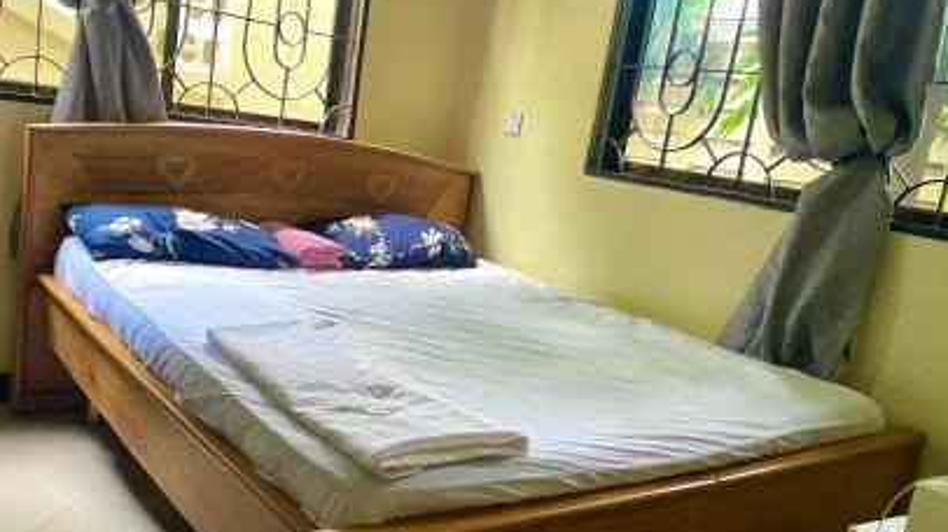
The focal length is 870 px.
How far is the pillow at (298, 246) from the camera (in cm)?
286.9
